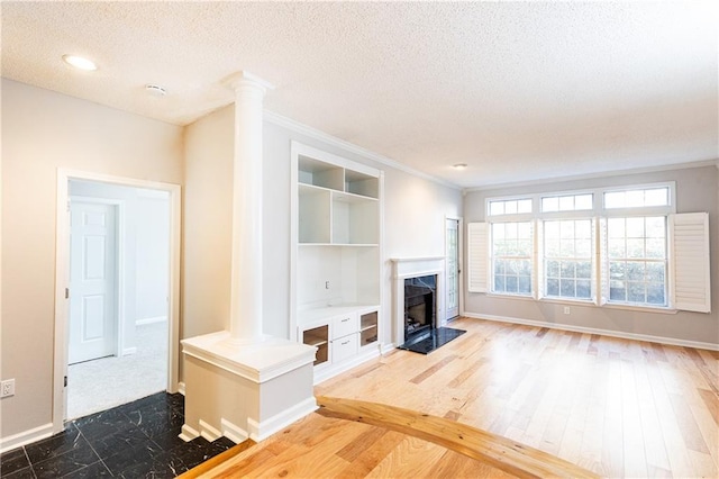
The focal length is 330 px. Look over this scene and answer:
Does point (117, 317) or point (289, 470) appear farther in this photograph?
point (117, 317)

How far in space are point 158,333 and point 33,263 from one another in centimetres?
345

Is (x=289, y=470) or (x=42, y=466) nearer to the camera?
(x=289, y=470)

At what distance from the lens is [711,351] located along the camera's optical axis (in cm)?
446

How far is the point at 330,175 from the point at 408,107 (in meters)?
1.37

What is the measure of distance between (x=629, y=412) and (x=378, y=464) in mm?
2467

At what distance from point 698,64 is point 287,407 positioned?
3.47 meters

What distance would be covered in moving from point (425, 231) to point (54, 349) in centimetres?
453

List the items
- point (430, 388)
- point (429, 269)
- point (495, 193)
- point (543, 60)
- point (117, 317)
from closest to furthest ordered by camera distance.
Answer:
point (543, 60)
point (430, 388)
point (117, 317)
point (429, 269)
point (495, 193)

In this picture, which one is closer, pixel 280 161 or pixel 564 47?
pixel 564 47

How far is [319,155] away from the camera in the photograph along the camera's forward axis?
3.51 metres

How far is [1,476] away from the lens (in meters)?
2.02

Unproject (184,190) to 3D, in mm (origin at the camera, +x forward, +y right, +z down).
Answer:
(3205, -1680, -470)

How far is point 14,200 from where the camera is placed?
7.60ft

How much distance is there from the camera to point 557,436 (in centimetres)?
248

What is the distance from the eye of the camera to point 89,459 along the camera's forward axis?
2199mm

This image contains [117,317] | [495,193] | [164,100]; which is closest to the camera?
[164,100]

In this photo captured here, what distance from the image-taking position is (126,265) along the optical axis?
4402 millimetres

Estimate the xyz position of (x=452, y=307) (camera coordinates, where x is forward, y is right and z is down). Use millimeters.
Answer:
(6426, 1787, 1310)

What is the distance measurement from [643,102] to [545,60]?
4.36ft

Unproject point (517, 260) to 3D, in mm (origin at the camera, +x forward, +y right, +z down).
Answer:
(6141, 2908, 383)

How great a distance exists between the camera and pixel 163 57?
2.07m

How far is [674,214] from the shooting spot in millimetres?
4727
